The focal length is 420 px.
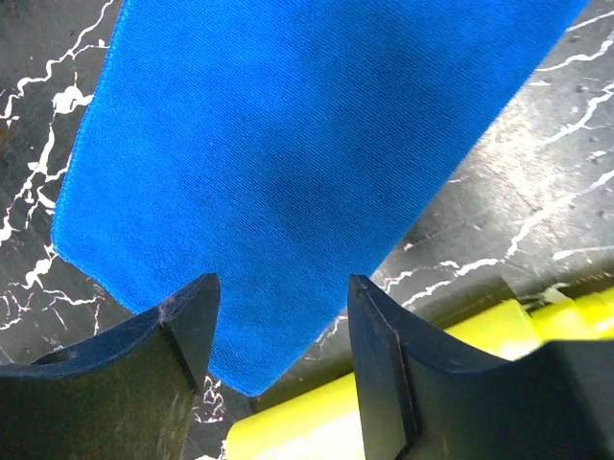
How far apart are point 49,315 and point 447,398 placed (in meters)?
0.298

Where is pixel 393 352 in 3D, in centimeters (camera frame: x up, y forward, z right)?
(-2.3, 7.9, 1.7)

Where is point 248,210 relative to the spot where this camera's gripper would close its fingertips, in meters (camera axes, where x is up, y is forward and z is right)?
(0.028, 0.048, -0.018)

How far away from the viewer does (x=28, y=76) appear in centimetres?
22.0

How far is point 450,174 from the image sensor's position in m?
0.175

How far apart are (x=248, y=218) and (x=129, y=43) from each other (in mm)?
93

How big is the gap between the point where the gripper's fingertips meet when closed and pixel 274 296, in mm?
61

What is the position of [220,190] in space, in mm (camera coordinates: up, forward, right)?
(19, 198, -41)

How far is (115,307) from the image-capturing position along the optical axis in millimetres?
256

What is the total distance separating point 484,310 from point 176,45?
0.597 feet

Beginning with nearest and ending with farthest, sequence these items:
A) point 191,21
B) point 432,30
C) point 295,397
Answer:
point 432,30, point 191,21, point 295,397

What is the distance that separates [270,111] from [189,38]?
0.154 ft

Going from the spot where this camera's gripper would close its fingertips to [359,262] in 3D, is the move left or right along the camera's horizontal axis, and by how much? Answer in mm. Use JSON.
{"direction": "right", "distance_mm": 34}

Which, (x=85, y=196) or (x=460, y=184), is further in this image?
(x=85, y=196)

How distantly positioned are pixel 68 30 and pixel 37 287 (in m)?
0.163

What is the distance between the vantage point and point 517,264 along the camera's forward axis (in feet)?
0.595

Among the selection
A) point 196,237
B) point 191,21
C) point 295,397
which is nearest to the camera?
point 191,21

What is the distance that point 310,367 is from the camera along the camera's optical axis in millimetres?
229

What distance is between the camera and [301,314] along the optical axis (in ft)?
0.680

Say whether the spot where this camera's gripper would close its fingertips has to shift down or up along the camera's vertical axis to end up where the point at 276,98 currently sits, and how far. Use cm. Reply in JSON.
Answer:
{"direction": "up", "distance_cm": 7.5}

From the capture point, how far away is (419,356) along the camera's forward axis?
0.073m

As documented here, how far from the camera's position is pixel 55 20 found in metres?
0.205

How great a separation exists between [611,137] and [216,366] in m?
0.210

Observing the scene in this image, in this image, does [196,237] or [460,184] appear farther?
[196,237]

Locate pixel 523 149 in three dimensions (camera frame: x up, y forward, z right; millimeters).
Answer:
(32, 167, 86)

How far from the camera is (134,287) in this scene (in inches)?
9.06
